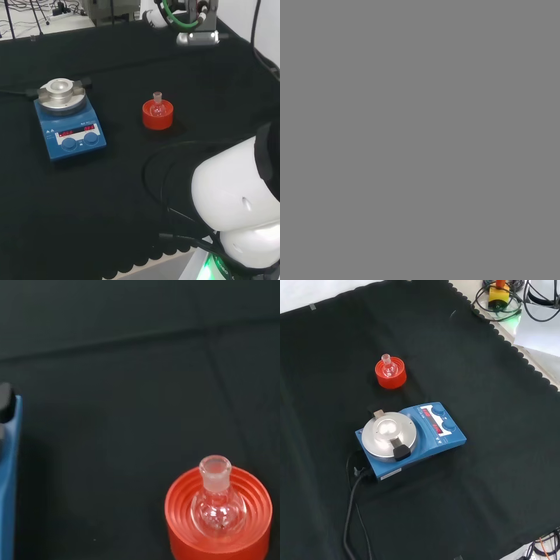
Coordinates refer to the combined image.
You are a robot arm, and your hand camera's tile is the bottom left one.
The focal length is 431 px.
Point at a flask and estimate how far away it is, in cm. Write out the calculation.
Position in the image: (216, 507)
Edge pixels: (197, 492), (244, 503)
Apparent span = √((244 - 197)² + (503 - 492)²) = 48 px
Real span ≈ 4.2 cm
Distance from the camera = focal length · real span / apparent span = 431 · 4.2 / 48 = 37.7 cm
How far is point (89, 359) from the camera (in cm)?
63.0
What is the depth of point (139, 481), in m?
0.468
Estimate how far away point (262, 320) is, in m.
0.666
